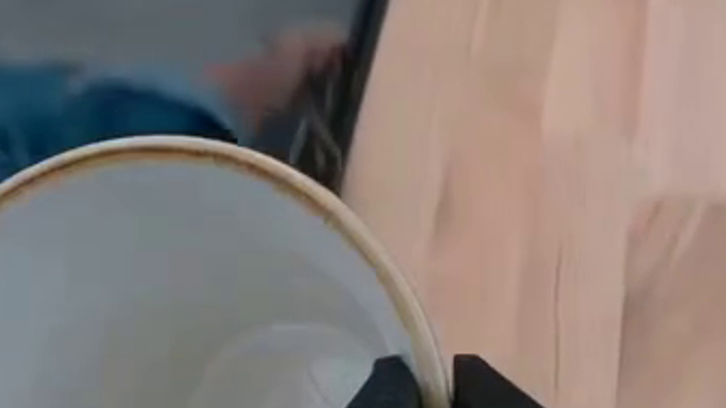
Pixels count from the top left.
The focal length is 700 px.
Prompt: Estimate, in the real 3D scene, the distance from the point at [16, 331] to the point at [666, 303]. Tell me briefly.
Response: They're about 258 mm apart.

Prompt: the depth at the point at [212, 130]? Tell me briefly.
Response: About 512 mm.

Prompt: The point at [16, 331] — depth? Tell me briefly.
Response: The depth is 125 mm.

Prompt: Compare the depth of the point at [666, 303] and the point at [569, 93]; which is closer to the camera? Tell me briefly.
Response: Looks like the point at [666, 303].

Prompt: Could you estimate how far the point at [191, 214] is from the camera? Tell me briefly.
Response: 125 mm from the camera.

